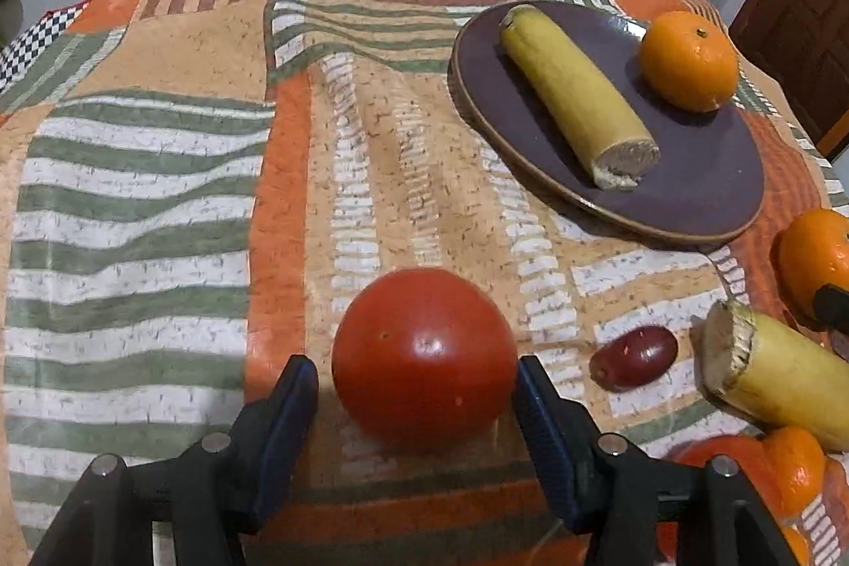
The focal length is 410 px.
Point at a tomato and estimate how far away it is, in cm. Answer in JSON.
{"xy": [422, 345], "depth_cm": 9.1}
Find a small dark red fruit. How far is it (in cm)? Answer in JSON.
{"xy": [639, 357], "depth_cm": 11.2}
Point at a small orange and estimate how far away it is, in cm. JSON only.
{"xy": [686, 57], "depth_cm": 16.8}
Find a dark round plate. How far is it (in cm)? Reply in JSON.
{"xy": [704, 187], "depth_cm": 16.4}
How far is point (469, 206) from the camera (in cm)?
14.8
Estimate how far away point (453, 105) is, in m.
0.178
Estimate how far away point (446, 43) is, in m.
0.213
